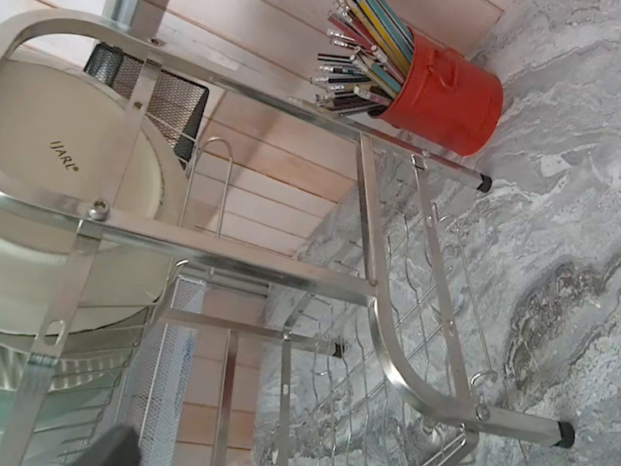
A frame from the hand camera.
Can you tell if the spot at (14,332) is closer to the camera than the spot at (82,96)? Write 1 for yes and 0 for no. 1
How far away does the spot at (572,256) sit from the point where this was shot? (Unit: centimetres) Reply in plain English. Its depth is about 40.6cm.
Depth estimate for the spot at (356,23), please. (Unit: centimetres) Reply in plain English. Looks like 49.9cm.
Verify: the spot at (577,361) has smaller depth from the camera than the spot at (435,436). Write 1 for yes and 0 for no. 1
